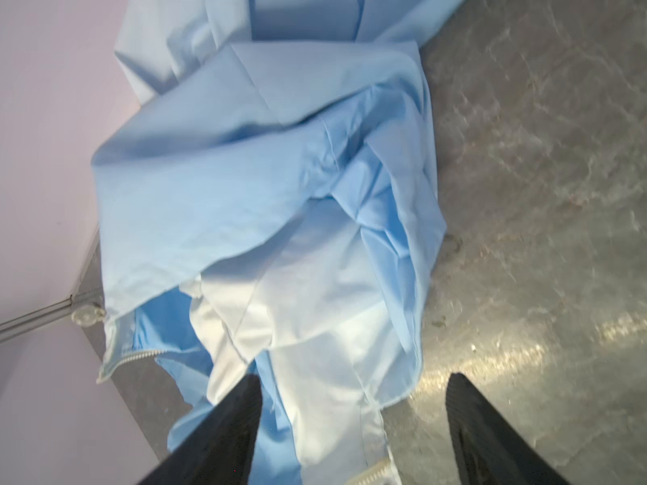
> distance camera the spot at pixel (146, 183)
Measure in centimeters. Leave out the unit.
18.5
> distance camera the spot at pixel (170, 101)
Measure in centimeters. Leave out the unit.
18.4
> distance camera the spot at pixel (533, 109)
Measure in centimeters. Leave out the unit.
15.0
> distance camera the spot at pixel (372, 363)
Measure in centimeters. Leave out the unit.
24.3
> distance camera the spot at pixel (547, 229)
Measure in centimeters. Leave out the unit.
16.3
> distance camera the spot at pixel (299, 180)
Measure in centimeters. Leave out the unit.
18.0
